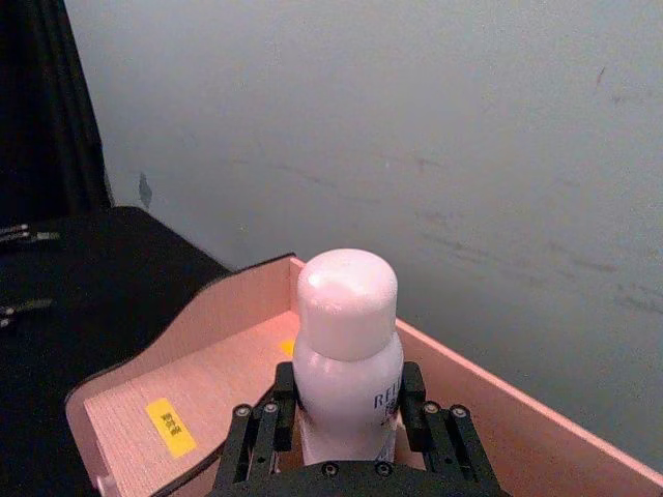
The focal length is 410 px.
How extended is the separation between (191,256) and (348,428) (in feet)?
1.81

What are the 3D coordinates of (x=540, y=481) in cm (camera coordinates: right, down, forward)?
(11.2, 12.4, 21.4)

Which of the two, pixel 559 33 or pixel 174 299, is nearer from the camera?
pixel 559 33

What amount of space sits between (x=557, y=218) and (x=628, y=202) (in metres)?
0.04

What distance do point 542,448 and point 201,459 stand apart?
0.19 m

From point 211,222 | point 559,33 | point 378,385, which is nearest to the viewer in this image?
point 378,385

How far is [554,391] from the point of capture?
0.963 feet

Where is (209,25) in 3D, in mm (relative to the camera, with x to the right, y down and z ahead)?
(-138, -259, 468)

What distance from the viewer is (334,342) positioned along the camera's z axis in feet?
0.42

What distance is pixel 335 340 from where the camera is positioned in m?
0.13

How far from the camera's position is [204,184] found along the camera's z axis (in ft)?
1.95

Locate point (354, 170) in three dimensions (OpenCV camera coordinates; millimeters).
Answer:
(23, -71, 371)

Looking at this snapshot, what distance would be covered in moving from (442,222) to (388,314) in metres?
0.21

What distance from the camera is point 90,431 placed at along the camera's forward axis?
27.7 cm

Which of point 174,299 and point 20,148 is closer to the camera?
point 174,299

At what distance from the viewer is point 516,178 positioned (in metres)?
0.27

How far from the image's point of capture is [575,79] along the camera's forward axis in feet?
0.75

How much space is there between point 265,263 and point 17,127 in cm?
78.0

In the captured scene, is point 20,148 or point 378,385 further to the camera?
point 20,148

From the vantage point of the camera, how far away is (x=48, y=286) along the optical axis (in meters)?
0.56

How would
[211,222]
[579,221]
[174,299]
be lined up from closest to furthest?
[579,221] < [174,299] < [211,222]

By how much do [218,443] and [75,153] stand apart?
2.785 ft

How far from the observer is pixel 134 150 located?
0.76 meters
